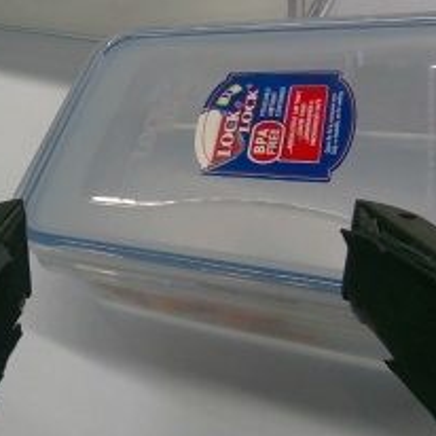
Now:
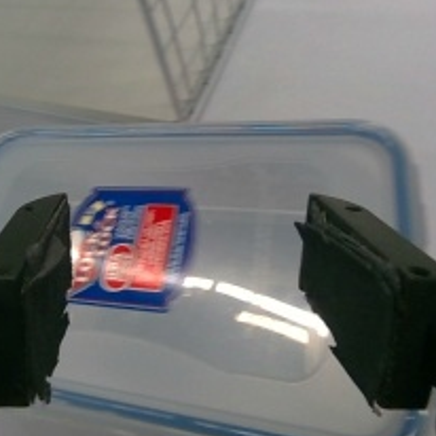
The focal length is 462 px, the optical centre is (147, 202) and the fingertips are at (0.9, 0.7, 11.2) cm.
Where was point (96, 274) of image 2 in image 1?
[240, 148]
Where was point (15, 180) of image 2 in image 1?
[136, 74]
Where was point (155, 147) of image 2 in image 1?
[299, 34]
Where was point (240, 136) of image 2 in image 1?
[393, 26]
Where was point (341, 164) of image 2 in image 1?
out of view
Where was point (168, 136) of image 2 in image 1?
[305, 30]
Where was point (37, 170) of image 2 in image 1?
[160, 62]
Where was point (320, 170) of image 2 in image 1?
out of view
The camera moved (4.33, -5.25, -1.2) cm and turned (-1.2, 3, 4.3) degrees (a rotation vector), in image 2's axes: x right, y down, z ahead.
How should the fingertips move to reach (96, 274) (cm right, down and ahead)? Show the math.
Match in image 1: (240, 148)
Lens distortion: small
Without the rotation = (240, 148) rotated by (1.2, -3, -4.3) degrees = (211, 133)
Disparity in y = 133 - 274 = -141 px
Pixels from centre = 133 - 202 = -69 px
Depth = (focal length * move down - pixels from centre * move ahead) / disparity = (462 * (-5.25) - (-69) * (-1.2)) / (-141) = (-2425.5 - 82.8) / (-141) = -2508.3 / (-141) = 17.8 cm
Right of the camera = (x - centre x) * depth / focal length = (96 - 147) * 17.8 / 462 = -2.0 cm
Down from the camera = (y - centre y) * depth / focal length = (274 - 202) * 17.8 / 462 = 2.8 cm
Offset = (right, down, depth) - fingertips = (-2.0, 2.8, 17.8) - (0.9, 0.7, 11.2) = (-2.9, 2.1, 6.6) cm
Between the fingers? no
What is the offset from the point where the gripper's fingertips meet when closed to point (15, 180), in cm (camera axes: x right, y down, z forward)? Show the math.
Match in image 1: (136, 74)
Lens distortion: small
Without the rotation = (136, 74) rotated by (1.2, -3, -4.3) degrees = (102, 65)
Disparity in y = 65 - 180 = -115 px
Pixels from centre = 65 - 202 = -137 px
Depth = (focal length * move down - pixels from centre * move ahead) / disparity = (462 * (-5.25) - (-137) * (-1.2)) / (-115) = (-2425.5 - 164.4) / (-115) = -2589.9 / (-115) = 22.5 cm
Right of the camera = (x - centre x) * depth / focal length = (15 - 147) * 22.5 / 462 = -6.4 cm
Down from the camera = (y - centre y) * depth / focal length = (180 - 202) * 22.5 / 462 = -1.1 cm
Offset = (right, down, depth) - fingertips = (-6.4, -1.1, 22.5) - (0.9, 0.7, 11.2) = (-7.3, -1.8, 11.3) cm
Between the fingers? no
